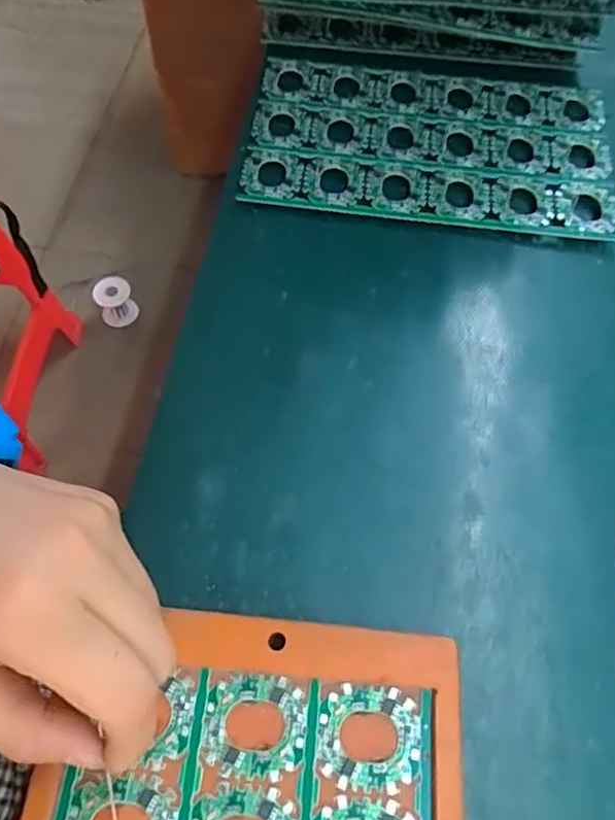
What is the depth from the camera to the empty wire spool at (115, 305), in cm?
115.1
